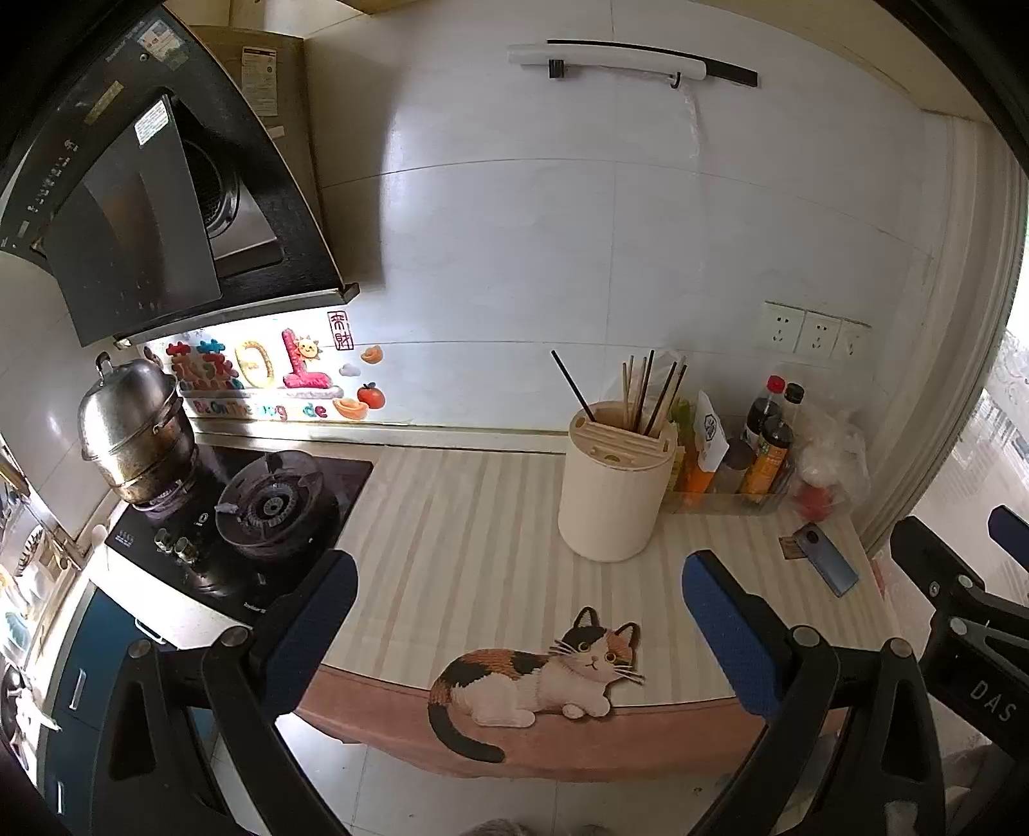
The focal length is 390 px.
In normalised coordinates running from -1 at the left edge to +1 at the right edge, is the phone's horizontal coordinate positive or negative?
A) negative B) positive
B
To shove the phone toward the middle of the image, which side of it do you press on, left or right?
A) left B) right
B
